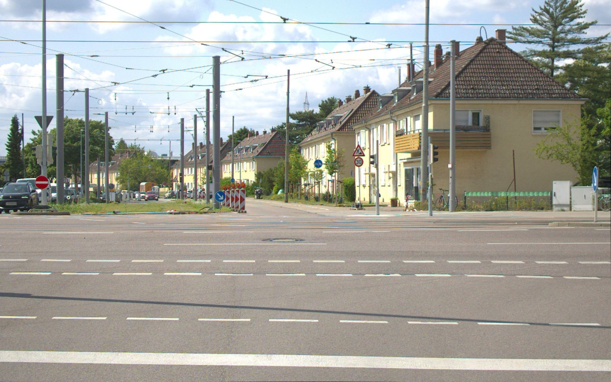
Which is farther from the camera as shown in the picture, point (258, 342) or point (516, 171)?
point (516, 171)

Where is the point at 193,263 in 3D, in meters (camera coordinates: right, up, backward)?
(-1.68, -1.16, -16.73)

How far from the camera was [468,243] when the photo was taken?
20687mm

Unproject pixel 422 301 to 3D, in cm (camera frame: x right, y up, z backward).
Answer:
(140, -134, -1286)

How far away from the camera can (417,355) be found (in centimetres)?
922

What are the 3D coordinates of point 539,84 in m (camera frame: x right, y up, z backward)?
(13.88, 5.99, -64.02)

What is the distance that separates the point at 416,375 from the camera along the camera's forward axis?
27.6ft

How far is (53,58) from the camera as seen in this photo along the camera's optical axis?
49293mm

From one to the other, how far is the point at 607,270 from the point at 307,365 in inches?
354

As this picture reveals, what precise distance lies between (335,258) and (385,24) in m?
11.8

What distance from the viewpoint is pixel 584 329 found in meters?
10.9

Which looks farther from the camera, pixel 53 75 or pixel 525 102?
pixel 525 102

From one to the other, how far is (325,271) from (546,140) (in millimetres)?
49919

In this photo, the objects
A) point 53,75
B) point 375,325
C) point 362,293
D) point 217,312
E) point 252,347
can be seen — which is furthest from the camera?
point 53,75

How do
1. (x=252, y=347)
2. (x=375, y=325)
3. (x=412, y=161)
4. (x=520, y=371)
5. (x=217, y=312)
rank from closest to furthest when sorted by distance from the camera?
(x=520, y=371) → (x=252, y=347) → (x=375, y=325) → (x=217, y=312) → (x=412, y=161)

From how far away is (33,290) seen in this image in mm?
13224

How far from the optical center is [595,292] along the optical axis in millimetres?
13913

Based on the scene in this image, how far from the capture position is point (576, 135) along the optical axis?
51.6 m

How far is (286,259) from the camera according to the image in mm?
17402

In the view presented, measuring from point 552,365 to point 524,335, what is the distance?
160 centimetres

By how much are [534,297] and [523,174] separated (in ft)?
168

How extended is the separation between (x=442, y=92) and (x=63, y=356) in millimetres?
57582

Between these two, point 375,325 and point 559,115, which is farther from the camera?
point 559,115
